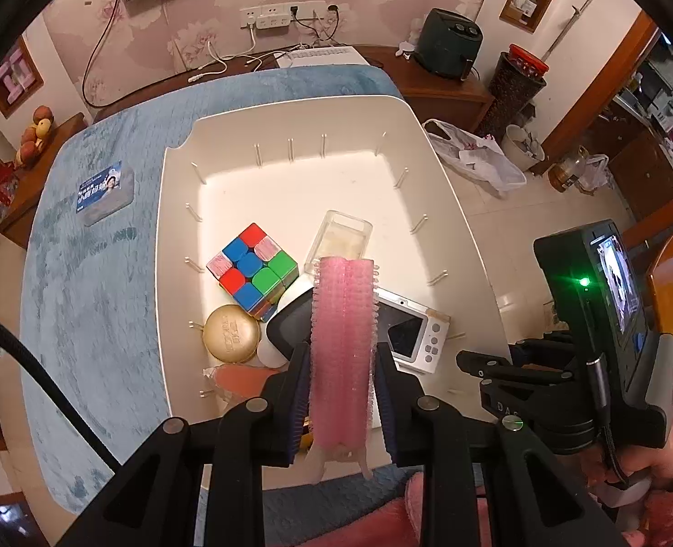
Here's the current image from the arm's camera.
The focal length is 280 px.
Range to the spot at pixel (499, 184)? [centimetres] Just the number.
111.6
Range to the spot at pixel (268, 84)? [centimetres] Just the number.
36.6
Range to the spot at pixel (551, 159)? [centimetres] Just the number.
116.3
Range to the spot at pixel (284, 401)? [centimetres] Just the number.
8.0
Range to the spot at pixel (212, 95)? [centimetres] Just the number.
35.1
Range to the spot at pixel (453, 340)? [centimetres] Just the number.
24.6
